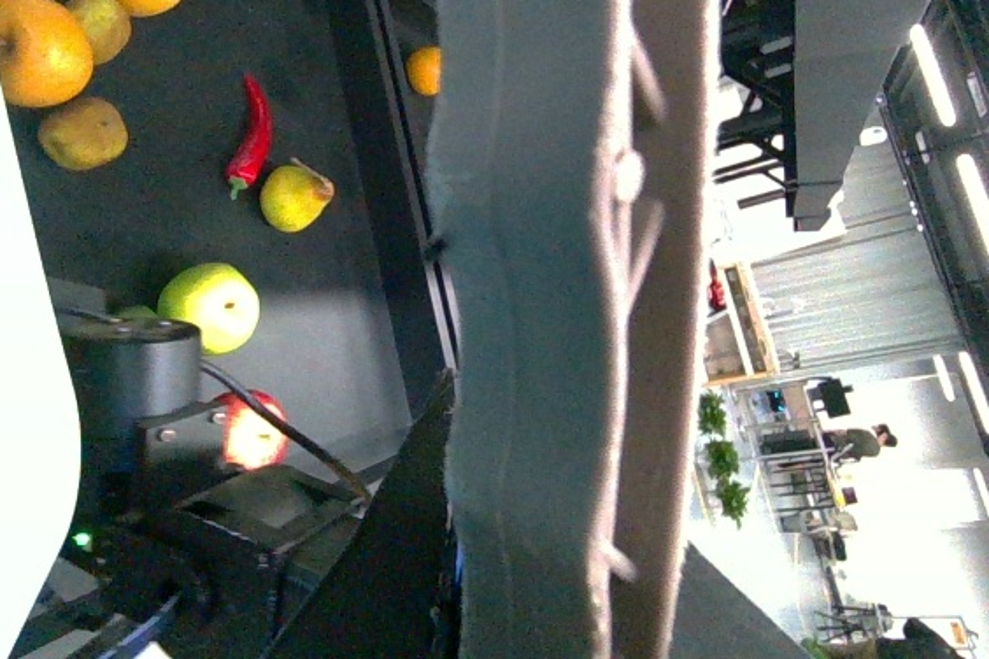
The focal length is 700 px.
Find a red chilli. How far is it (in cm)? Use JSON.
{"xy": [251, 135], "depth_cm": 74.1}
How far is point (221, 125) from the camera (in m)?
0.728
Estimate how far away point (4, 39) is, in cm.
47.8
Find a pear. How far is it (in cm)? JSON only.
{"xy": [295, 197], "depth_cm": 72.9}
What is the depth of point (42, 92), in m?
0.498
